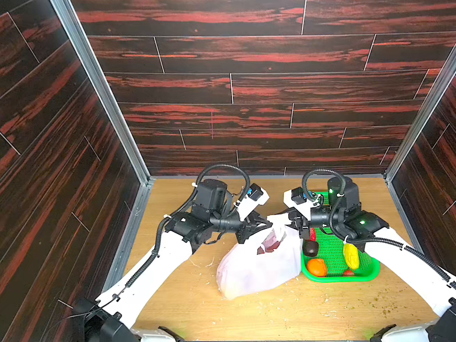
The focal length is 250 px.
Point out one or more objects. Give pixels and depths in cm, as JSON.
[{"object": "dark purple fruit", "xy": [310, 249], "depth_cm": 92.6}, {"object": "orange fake fruit", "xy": [317, 267], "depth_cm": 86.7}]
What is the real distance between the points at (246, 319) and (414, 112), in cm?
99.4
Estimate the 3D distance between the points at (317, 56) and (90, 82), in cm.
76.5
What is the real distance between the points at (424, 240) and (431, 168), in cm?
28.0
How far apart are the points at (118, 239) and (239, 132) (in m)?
0.665
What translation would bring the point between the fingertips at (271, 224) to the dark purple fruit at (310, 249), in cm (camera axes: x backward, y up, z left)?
-22.4, -11.0, -15.7
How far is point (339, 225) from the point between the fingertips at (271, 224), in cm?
18.6
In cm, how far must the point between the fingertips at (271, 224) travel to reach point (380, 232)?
27.3
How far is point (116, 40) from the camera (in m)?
0.794
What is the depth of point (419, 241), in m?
1.052
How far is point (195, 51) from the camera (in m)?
0.808
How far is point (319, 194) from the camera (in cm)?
60.4
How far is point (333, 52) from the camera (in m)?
0.813
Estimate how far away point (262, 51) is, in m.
0.809
